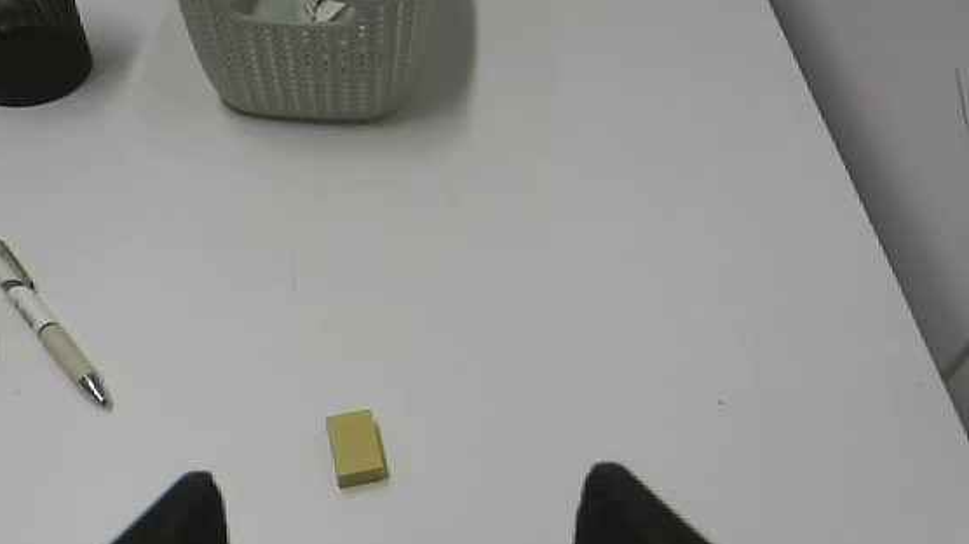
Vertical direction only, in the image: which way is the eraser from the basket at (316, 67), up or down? Down
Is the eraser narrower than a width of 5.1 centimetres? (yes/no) Yes
